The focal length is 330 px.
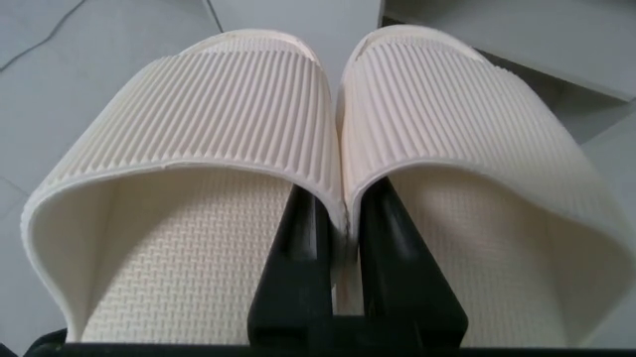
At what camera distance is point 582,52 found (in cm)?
37.5

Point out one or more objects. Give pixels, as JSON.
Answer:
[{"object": "cream slippers", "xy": [247, 119]}]
